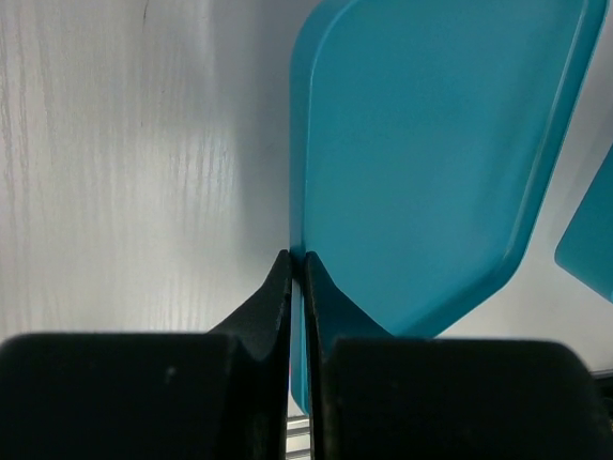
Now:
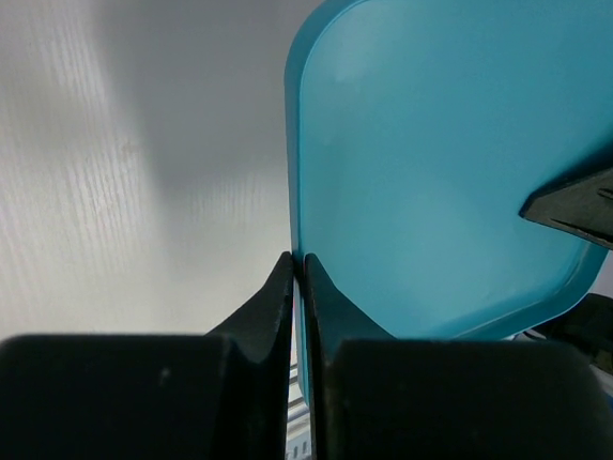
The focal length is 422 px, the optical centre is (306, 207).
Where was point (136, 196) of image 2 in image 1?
[263, 202]
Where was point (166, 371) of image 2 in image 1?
on the gripper
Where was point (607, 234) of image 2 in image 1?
moved
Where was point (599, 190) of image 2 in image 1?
moved
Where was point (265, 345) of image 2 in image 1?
on the gripper
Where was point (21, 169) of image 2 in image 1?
[159, 150]
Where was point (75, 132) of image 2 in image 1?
[222, 122]
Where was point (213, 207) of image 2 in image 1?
hidden
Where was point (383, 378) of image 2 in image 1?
on the gripper
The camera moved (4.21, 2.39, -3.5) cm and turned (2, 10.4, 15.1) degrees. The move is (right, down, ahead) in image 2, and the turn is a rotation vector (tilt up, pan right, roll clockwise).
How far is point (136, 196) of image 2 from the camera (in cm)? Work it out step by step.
In image 1: (263, 202)
Lens distortion: small
Without the rotation = (263, 202) rotated by (-2, -10.4, -15.1) degrees = (186, 239)
Parallax in x = 186 - 136 = 50 px
Pixels from centre = 186 - 306 = -120 px
Depth = (focal length × move right - pixels from centre × move ahead) / parallax = (422 × 4.21 - (-120) × (-3.5)) / 50 = (1776.62 - 420) / 50 = 1356.62 / 50 = 27.1 cm
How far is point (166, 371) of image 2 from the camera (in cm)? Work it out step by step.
In image 1: it moves with the camera, so can't triangulate
Estimated depth ≈ 3.2 cm
